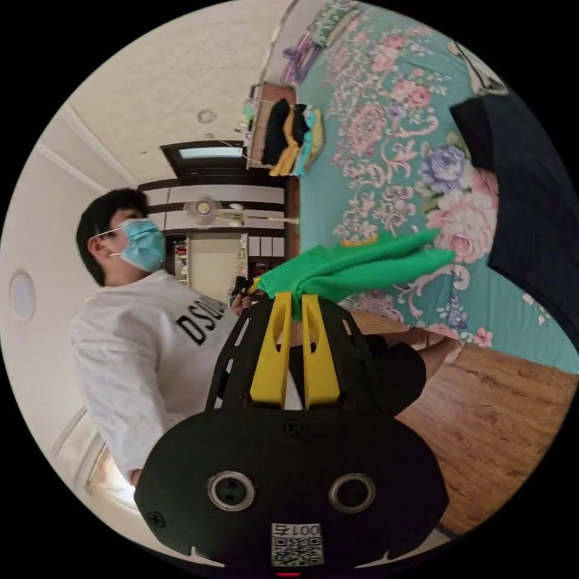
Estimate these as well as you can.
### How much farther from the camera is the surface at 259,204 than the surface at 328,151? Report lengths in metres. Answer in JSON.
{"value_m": 2.18}

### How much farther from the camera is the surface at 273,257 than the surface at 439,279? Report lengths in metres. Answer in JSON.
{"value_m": 2.76}

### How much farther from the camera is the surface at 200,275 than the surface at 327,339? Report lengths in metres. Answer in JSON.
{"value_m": 2.95}

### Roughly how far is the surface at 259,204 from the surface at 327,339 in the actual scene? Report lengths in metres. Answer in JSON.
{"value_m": 3.22}

